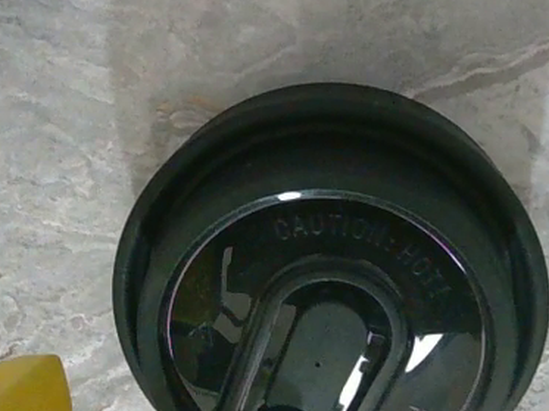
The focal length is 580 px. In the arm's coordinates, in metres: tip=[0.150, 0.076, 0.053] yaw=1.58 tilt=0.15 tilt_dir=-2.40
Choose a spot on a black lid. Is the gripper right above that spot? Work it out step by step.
Black lid: pixel (331, 293)
Going straight down, the gripper lands at: (321, 336)
Gap right in the picture ≈ 0.001 m
Gap up in the picture ≈ 0.008 m
Picture right, in the arm's axes = (cos(yaw), sin(yaw)) = (cos(1.58), sin(1.58)) = (-0.009, 1.000)
Picture up, in the arm's axes = (-sin(yaw), cos(yaw)) = (-1.000, -0.009)
Move = gap right · picture right + gap up · picture up = 0.001 · (-0.009, 1.000) + 0.008 · (-1.000, -0.009) = (-0.008, 0.001) m
Goal = tip + move = (0.150, 0.076) + (-0.008, 0.001) = (0.142, 0.077) m
Distance to move = √((-0.008)² + 0.001²) = 0.008 m
Lined up (within 0.02 m)? 0.008 < 0.02, so yes
